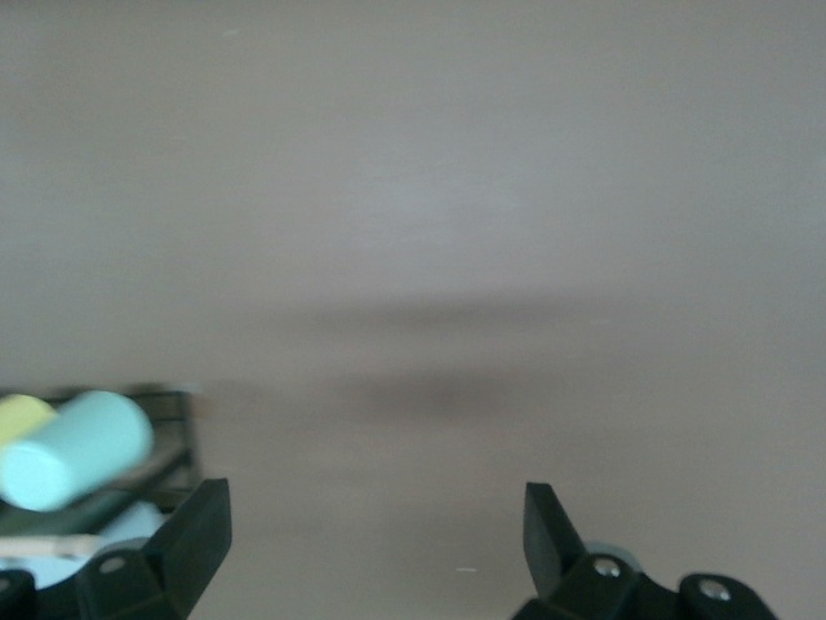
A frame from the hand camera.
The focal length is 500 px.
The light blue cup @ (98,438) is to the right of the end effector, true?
Nope.

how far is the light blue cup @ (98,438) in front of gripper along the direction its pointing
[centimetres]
23.1 centimetres.

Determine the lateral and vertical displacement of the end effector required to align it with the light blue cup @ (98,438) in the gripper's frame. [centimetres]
Left 24.3 centimetres and down 6.9 centimetres.

